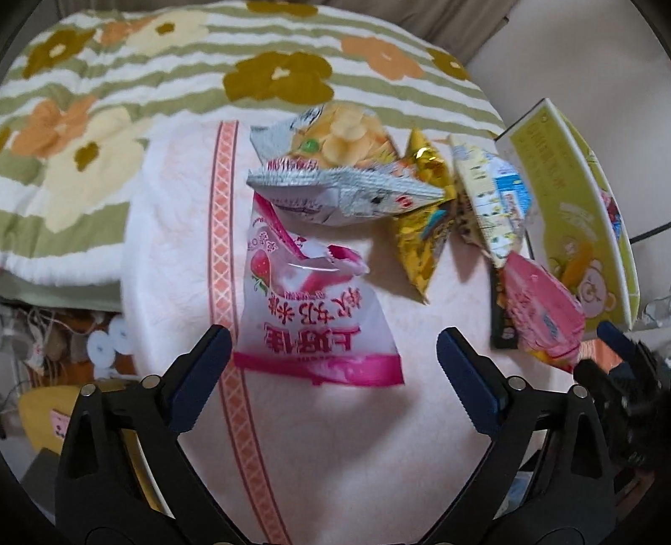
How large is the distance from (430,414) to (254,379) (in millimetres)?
137

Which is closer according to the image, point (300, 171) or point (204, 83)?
point (300, 171)

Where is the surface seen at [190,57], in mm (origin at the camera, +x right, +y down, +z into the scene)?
(-365, -529, 401)

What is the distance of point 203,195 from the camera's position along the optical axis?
16.5 cm

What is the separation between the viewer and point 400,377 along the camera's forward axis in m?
0.15

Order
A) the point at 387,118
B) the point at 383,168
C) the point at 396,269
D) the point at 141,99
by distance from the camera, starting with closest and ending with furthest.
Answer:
1. the point at 383,168
2. the point at 396,269
3. the point at 141,99
4. the point at 387,118

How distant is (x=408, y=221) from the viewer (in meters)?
0.14

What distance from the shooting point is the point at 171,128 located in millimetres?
330

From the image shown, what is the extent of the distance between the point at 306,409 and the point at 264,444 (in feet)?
0.12

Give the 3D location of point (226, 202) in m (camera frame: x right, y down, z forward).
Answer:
(-0.078, -0.049, 0.170)

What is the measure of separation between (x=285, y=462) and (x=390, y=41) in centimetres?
113.3

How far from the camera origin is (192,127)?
179mm

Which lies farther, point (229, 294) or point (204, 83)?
point (204, 83)

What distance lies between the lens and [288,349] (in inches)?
5.43

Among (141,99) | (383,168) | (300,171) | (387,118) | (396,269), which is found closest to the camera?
(300,171)

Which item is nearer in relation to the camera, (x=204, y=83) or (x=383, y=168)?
(x=383, y=168)

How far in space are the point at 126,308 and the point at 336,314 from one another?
132 millimetres

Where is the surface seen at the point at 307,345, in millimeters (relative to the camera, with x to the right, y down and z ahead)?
(-15, 39, 137)

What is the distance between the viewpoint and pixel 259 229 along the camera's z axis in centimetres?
13.1

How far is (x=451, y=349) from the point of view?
0.307 feet

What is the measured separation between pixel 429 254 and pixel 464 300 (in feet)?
0.23

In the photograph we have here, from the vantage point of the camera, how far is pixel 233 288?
6.20 inches

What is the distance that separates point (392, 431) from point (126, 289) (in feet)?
0.68
